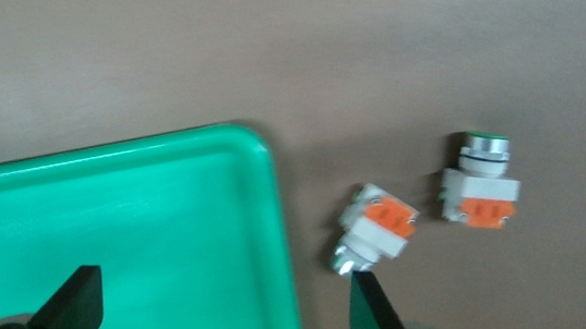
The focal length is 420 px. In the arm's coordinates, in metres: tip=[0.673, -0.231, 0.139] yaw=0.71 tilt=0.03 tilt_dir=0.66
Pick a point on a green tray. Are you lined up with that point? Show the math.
Green tray: pixel (176, 212)
Going straight down, the gripper lands at: (234, 205)
Offset right in the image ≈ -0.041 m
Offset up in the image ≈ -0.005 m
Image right, in the arm's axes = (cos(yaw), sin(yaw)) = (cos(0.71), sin(0.71)) = (0.758, 0.652)
Image up, in the arm's axes = (-sin(yaw), cos(yaw)) = (-0.652, 0.758)
Move = offset right × image right + offset up × image up = -0.041 × (0.758, 0.652) + (-0.005) × (-0.652, 0.758) = (-0.028, -0.031) m
Goal = tip + move = (0.673, -0.231) + (-0.028, -0.031) = (0.645, -0.262) m
Distance to move = √((-0.028)² + (-0.031)²) = 0.042 m
Lined up (within 0.02 m)? 0.042 ≥ 0.02, so no
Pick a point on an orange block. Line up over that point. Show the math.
Orange block: pixel (389, 212)
Going straight down, the gripper lands at: (234, 205)
Offset right in the image ≈ 0.103 m
Offset up in the image ≈ -0.003 m
Image right, in the arm's axes = (cos(yaw), sin(yaw)) = (cos(0.71), sin(0.71)) = (0.758, 0.652)
Image up, in the arm's axes = (-sin(yaw), cos(yaw)) = (-0.652, 0.758)
Move = offset right × image right + offset up × image up = 0.103 × (0.758, 0.652) + (-0.003) × (-0.652, 0.758) = (0.080, 0.065) m
Goal = tip + move = (0.673, -0.231) + (0.080, 0.065) = (0.753, -0.166) m
Distance to move = √(0.080² + 0.065²) = 0.103 m
Lined up to begin with (within 0.02 m)? 0.103 ≥ 0.02, so no
